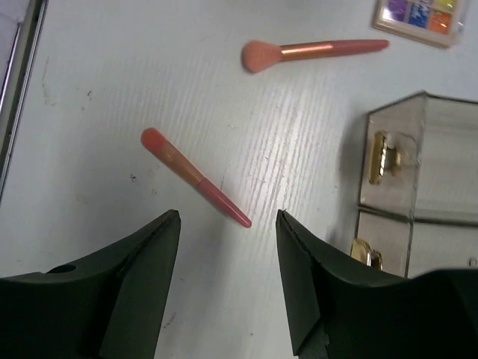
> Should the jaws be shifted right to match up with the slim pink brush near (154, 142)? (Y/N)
N
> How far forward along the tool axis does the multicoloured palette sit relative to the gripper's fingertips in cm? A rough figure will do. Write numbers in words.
seventeen centimetres
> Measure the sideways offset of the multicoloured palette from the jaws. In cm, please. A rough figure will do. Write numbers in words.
right by sixteen centimetres
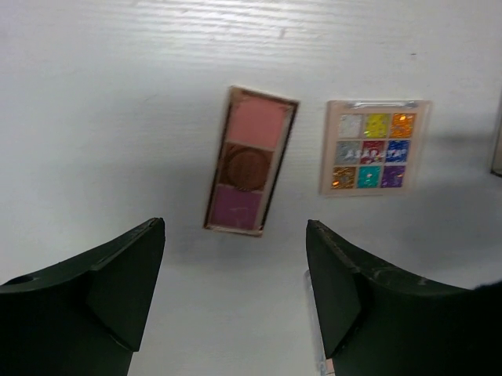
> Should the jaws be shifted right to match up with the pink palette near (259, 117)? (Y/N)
Y
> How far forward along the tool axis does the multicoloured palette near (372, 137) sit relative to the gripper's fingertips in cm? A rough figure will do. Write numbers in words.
nine centimetres
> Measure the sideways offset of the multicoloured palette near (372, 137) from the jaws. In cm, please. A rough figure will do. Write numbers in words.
right by ten centimetres
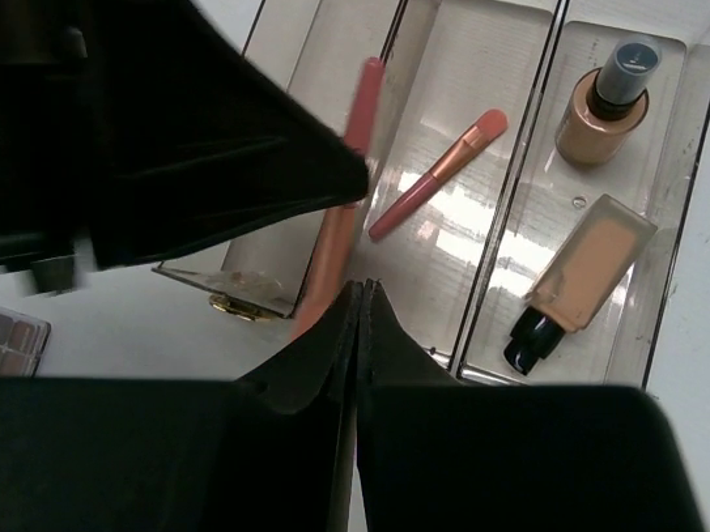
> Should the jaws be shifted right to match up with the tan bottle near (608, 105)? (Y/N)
Y
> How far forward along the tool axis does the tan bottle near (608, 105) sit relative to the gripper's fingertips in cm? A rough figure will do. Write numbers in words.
eleven centimetres
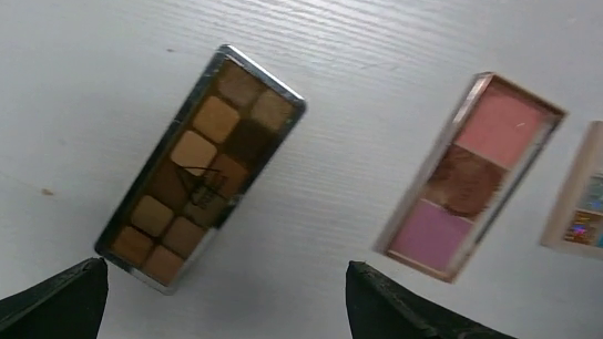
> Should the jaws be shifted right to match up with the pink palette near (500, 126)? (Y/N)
Y
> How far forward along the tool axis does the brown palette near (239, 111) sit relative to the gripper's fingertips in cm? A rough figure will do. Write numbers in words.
ten centimetres
